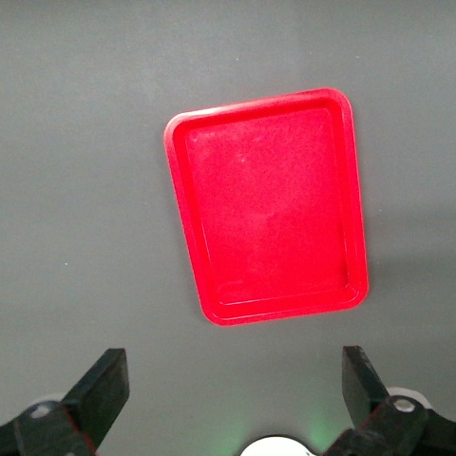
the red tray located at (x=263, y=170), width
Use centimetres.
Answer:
About 26.9 cm.
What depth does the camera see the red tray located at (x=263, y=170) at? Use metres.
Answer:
About 0.554 m.
